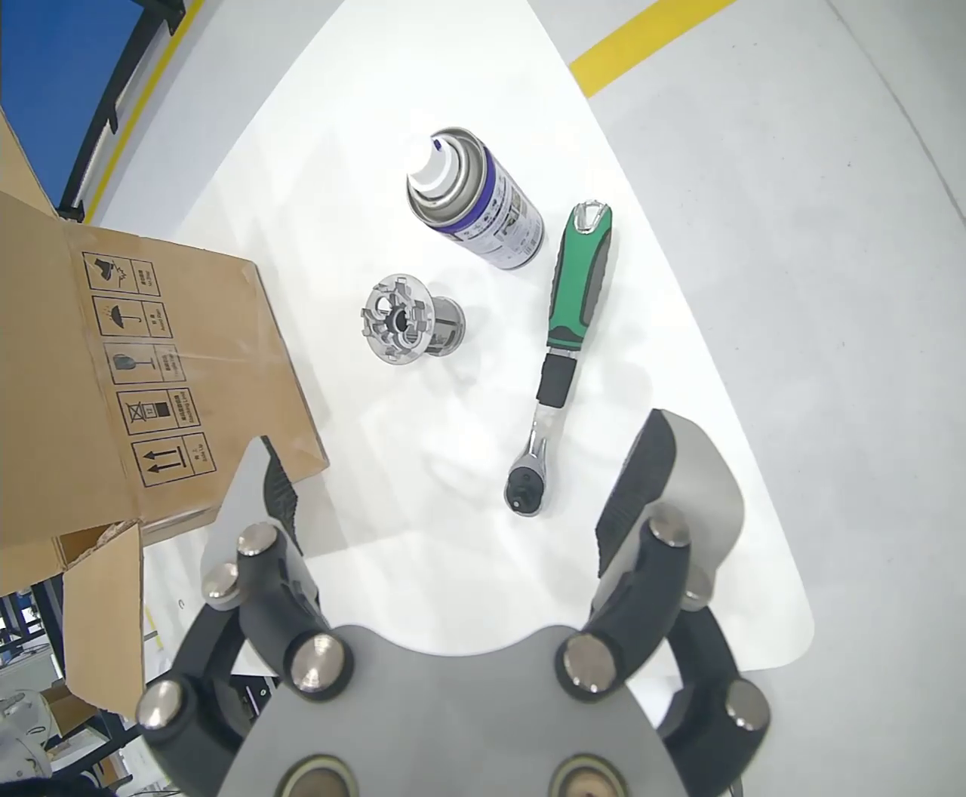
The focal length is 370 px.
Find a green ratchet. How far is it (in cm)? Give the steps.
Location: (582, 258)
Opposite edges: (524, 515), (595, 200)
Size in pixels = sqrt((595 - 524)^2 + (515 - 200)^2) = 323 px
Real size ≈ 20.4 cm
Distance = focal length * real size / size in pixels = 370 * 20.4 / 323 = 23.4 cm
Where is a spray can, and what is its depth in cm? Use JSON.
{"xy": [461, 192], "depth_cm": 16.4}
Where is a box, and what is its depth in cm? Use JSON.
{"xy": [146, 364], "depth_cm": 26.2}
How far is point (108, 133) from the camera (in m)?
1.833
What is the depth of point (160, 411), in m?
0.260
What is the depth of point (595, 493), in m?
0.252
